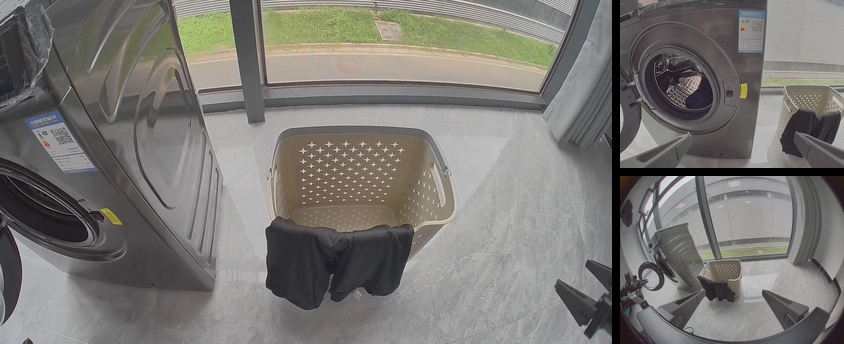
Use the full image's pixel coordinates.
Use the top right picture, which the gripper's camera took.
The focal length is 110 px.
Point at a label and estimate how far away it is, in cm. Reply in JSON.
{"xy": [751, 30], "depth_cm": 26.8}
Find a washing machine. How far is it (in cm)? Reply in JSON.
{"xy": [728, 116], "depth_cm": 40.2}
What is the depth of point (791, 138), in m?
0.470
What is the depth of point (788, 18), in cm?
93.3
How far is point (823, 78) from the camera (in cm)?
123.6
